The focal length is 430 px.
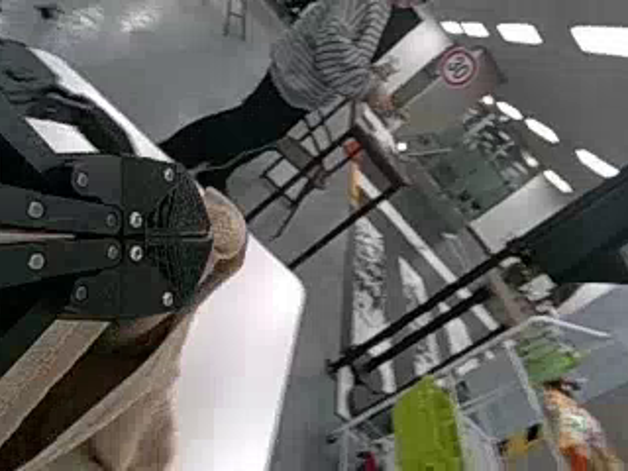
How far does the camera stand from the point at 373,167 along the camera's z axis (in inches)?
245.72

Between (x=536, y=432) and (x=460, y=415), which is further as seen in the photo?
(x=536, y=432)

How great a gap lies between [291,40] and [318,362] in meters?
1.545

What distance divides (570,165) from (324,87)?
6.857 m

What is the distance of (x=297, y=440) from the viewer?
1777 millimetres

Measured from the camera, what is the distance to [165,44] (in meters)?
3.226

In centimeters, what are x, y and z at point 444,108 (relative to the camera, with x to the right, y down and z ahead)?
(225.8, -218.3, 714.4)

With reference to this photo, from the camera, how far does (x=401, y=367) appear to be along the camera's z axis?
2.950m

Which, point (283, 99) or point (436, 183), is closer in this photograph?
point (283, 99)

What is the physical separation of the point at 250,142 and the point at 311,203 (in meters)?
1.725

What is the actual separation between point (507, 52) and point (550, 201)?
2.986 metres

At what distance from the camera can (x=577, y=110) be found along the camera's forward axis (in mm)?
5260

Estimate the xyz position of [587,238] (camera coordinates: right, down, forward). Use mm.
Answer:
(1175, 13, 1717)

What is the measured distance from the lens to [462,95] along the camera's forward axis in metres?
7.016

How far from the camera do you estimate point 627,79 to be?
3.822 metres

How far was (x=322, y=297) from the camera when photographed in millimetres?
2727

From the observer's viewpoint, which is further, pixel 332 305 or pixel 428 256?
pixel 428 256
